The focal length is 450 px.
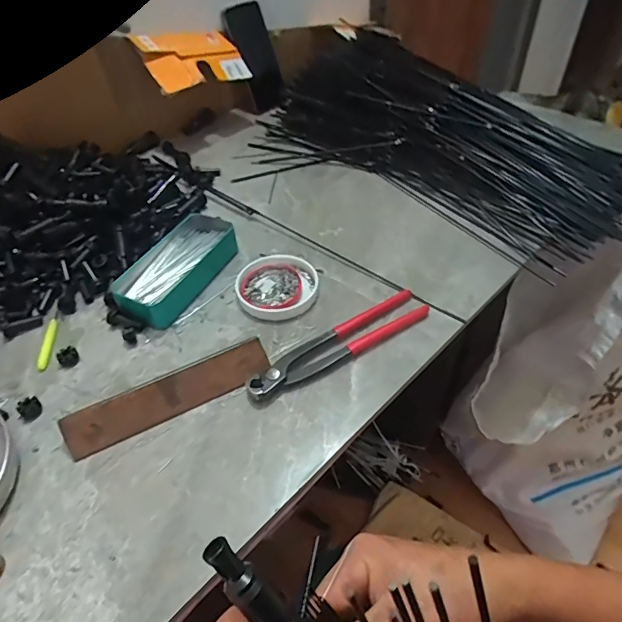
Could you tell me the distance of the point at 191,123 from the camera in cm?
82.4

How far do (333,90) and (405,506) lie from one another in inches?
35.90

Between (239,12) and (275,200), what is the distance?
1.316ft

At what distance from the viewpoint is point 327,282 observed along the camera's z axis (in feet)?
1.681

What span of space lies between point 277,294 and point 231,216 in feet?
0.588

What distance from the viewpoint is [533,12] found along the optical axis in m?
1.987

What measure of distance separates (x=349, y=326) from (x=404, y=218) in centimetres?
21.6

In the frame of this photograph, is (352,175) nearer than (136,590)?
No

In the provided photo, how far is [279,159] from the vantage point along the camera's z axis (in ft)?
2.407

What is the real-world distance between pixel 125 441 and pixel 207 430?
0.234 feet

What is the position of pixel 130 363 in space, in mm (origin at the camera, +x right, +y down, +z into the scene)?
(-181, 52, 451)

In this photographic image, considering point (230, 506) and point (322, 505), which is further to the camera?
point (322, 505)

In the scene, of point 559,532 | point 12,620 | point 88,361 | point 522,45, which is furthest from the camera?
point 522,45

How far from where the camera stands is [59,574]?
1.052ft

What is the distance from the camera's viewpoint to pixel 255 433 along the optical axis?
15.27 inches

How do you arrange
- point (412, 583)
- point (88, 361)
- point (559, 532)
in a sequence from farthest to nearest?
point (559, 532) → point (88, 361) → point (412, 583)

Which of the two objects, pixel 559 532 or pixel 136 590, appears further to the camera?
pixel 559 532

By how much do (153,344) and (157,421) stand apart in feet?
0.316

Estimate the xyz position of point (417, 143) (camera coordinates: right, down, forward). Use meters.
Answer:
(0.154, -0.242, 0.652)

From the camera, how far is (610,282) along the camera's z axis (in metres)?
0.647

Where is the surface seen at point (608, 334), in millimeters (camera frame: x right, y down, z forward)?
(423, 34, 643)

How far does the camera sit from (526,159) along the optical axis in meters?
0.599

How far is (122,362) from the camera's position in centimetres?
45.3
